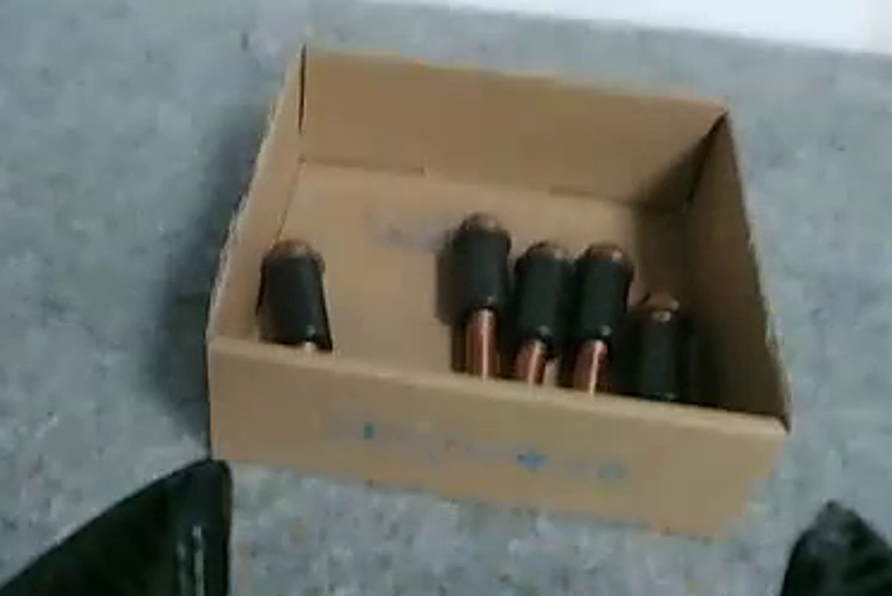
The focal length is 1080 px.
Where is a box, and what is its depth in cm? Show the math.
Position in the image: (489, 444)
Endpoints: (226, 242), (774, 330)
Span in the image = √((774 - 226)² + (330 - 242)²) = 555 px
Actual span ≈ 16.0 cm
Depth = focal length · actual span / span in the image = 1080 · 16.0 / 555 = 31.1 cm
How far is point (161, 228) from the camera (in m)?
0.40
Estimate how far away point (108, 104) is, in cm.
44.9
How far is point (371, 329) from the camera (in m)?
0.36
